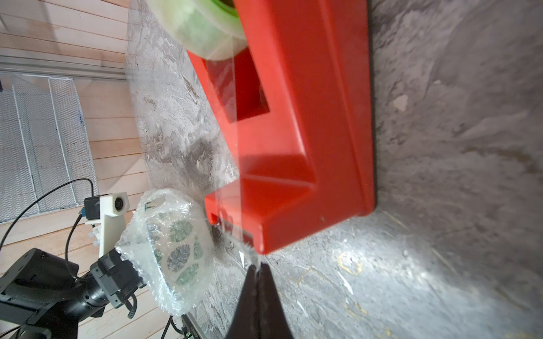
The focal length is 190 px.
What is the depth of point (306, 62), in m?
0.064
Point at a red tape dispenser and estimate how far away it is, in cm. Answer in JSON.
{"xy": [308, 132], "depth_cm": 6.8}
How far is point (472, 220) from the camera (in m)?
0.072
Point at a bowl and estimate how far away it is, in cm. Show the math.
Location: (176, 243)
Opposite edges: (138, 203), (206, 290)
Size in pixels = sqrt((206 - 138)**2 + (290 - 203)**2) = 110 px
Physical size ~ 12.4 cm
Depth = focal length * physical size / size in pixels = 190 * 12.4 / 110 = 21.4 cm
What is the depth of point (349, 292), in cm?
11.8
